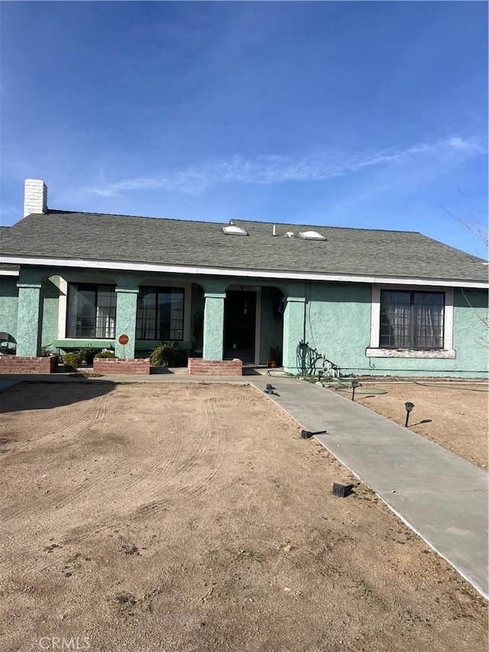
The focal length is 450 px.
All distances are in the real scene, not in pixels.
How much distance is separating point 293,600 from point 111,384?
8.77 m

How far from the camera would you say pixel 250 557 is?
10.7 feet

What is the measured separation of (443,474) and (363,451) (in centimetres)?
106

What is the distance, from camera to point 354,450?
5.91 meters

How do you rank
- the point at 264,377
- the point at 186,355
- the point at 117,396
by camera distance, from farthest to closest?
1. the point at 186,355
2. the point at 264,377
3. the point at 117,396

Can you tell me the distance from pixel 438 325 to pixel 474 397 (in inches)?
163

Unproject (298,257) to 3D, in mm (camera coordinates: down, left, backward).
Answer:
(-2218, -1757, -14531)

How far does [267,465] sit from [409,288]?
10758mm

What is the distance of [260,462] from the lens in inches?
212

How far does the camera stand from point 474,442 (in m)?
6.54

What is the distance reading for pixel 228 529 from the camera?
3.68 meters

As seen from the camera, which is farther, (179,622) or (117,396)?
(117,396)

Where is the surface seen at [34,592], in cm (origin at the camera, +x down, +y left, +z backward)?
(164, 129, -275)

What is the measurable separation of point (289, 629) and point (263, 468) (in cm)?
262

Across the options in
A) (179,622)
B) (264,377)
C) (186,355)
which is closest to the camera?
(179,622)

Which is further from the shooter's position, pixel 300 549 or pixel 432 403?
pixel 432 403

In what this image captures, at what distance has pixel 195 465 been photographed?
205 inches

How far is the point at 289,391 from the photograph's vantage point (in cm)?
1045

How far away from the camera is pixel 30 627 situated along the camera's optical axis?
2436 millimetres

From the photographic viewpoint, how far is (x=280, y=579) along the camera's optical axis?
301 cm

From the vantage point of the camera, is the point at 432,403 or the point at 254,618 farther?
the point at 432,403

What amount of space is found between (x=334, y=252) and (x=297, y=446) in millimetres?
10597

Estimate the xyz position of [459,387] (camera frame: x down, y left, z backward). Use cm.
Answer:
(171, -594, -1230)
